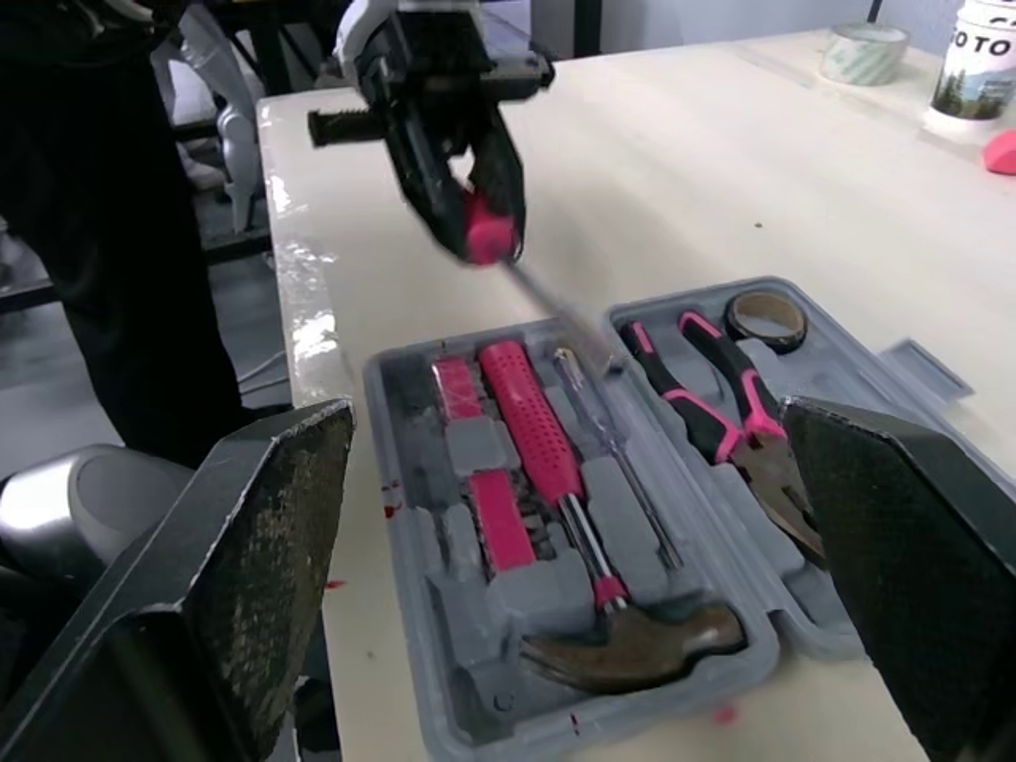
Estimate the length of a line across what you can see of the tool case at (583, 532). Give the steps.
Real size: about 14.4 cm
Endpoints: (395, 566), (756, 501)
Apparent size = sqrt((756 - 395)^2 + (566 - 501)^2) = 367 px
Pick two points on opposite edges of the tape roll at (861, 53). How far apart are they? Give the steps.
Real size: about 6.9 cm
Endpoints: (829, 47), (899, 61)
Apparent size = sqrt((899 - 829)^2 + (61 - 47)^2) = 71 px
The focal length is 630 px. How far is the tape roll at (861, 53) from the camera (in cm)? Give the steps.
Distance from the camera = focal length * real size / apparent size = 630 * 6.9 / 71 = 61.2 cm
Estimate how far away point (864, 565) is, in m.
0.079
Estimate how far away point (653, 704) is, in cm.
19.3
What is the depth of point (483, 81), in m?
0.261
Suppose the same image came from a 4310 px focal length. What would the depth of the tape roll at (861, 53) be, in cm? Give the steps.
Distance from the camera = focal length * real size / apparent size = 4310 * 6.9 / 71 = 418.9 cm
